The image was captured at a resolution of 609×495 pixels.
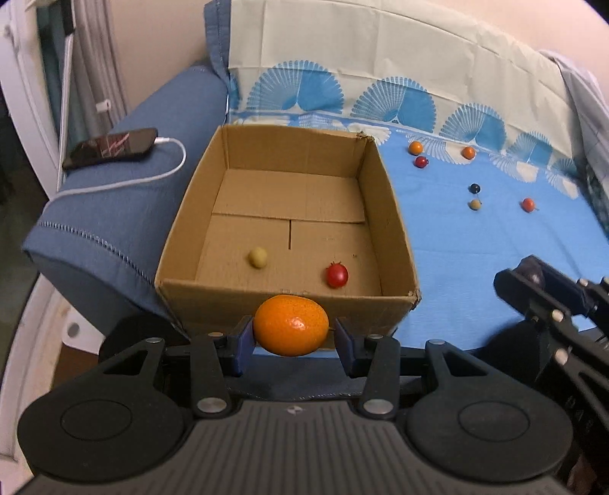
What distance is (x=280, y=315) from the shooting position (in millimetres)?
130

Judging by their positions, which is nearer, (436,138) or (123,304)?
(123,304)

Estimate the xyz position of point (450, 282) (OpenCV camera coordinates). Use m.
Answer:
(0.268, 0.050, 0.440)

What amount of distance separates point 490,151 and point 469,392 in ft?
3.282

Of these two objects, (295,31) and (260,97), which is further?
(260,97)

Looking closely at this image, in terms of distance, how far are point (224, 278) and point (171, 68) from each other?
883mm

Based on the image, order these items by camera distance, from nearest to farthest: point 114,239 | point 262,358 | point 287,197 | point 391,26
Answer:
point 114,239 → point 262,358 → point 287,197 → point 391,26

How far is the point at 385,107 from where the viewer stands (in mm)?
712

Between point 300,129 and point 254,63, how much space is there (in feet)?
1.158

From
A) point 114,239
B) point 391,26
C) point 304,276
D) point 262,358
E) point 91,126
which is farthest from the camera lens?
point 91,126

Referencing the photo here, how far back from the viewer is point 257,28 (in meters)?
0.570

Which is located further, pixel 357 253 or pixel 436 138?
pixel 436 138

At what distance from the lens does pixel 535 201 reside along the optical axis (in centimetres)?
61.7

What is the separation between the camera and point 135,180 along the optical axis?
0.320 m

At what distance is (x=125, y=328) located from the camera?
30.0cm

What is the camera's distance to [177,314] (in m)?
0.304

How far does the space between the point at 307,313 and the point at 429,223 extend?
0.483m

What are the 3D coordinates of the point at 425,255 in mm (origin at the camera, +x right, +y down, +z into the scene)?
(232, 3, 476)

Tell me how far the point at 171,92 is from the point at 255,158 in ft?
0.889

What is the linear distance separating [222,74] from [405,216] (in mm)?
601

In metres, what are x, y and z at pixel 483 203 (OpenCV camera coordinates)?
(0.463, -0.127, 0.585)

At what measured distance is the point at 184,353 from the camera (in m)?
0.094

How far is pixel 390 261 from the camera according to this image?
1.199 ft
